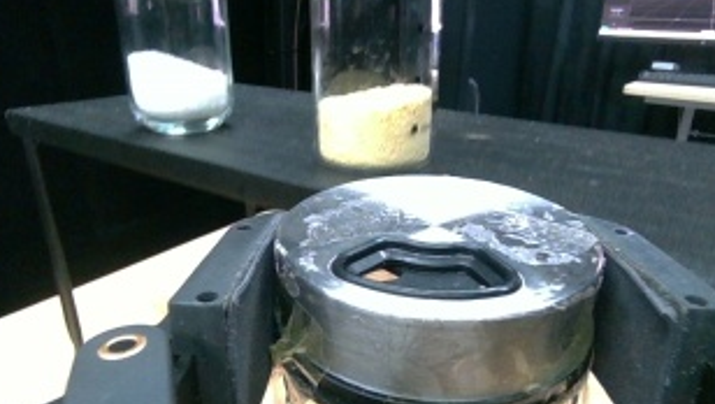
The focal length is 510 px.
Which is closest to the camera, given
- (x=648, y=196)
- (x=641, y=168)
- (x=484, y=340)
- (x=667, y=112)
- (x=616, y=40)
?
(x=484, y=340)

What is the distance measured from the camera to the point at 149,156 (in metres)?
0.27

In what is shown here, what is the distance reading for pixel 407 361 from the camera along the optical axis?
6.5 cm

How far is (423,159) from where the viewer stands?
240 millimetres

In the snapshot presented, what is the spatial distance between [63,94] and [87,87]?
0.05 metres

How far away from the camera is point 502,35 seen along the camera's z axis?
68.31 inches

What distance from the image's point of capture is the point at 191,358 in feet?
0.22

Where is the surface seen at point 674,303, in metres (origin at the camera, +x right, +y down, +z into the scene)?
(0.044, 0.014, 0.067)

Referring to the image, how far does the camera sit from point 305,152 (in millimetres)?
263

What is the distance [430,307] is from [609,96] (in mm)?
2068

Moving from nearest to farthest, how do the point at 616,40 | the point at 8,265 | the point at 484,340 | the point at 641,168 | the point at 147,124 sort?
1. the point at 484,340
2. the point at 641,168
3. the point at 147,124
4. the point at 8,265
5. the point at 616,40

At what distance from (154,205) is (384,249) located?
1372 millimetres

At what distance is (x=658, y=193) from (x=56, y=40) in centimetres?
121.7

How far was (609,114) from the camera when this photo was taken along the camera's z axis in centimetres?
187.1

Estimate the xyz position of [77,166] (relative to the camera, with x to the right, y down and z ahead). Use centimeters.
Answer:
(-63.5, -8.1, 117.4)

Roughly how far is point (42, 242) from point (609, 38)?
1682 millimetres

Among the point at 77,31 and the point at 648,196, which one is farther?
the point at 77,31

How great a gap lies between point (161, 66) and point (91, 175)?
1055 mm

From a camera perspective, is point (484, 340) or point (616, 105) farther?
point (616, 105)

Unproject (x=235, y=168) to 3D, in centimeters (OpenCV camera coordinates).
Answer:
(-5.6, -1.5, 23.7)

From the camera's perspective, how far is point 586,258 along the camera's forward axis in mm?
77

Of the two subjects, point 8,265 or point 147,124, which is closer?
point 147,124

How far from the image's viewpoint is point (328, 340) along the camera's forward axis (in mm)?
69
